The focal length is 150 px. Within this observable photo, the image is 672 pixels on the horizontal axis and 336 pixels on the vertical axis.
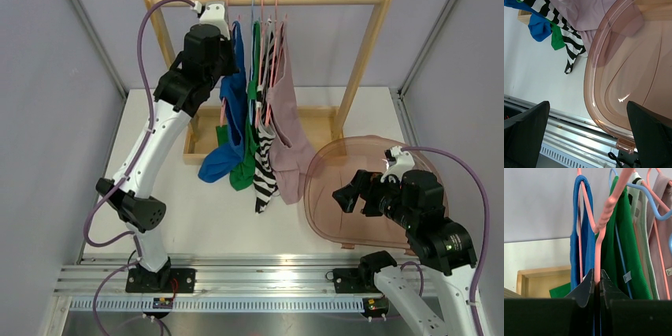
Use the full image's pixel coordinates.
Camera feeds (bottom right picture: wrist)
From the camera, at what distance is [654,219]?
0.818 ft

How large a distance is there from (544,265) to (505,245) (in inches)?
7.06

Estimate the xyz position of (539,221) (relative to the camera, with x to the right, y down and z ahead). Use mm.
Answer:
(-169, -107, 542)

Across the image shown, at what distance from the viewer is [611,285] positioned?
3.94 inches

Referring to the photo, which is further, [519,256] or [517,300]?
[519,256]

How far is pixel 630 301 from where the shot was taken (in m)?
0.033

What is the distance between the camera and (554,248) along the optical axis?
63.0cm

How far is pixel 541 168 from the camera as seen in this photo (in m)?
0.369

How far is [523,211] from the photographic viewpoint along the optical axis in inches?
19.17

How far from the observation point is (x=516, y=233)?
1.912 feet

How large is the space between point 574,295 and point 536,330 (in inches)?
2.13

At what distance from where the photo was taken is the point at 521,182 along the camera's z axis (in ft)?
1.299

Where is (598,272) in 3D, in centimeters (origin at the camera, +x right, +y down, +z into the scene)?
(0.9, 1.7, 12.3)

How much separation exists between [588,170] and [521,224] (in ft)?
0.992

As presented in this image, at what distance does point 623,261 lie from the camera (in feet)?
0.734

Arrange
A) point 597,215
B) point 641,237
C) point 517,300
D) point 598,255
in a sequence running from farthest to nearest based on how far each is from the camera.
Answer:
point 597,215, point 641,237, point 598,255, point 517,300

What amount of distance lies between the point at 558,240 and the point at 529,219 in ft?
0.520

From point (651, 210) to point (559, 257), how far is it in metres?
0.441

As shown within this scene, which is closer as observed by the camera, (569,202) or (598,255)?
(598,255)

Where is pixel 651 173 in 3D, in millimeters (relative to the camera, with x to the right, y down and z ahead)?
(185, -231, 421)

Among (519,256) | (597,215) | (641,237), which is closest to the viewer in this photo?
(641,237)

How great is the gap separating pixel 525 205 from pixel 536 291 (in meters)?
0.292

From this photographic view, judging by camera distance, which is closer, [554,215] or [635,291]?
[635,291]
